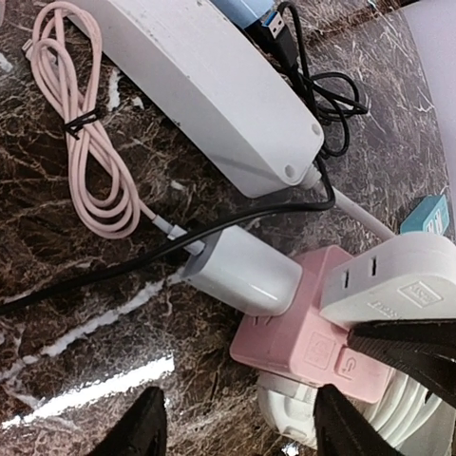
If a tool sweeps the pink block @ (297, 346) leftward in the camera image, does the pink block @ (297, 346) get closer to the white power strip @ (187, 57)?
yes
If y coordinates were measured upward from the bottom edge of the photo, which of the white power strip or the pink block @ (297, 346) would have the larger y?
the white power strip
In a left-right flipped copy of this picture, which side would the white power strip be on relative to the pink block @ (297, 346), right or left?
right
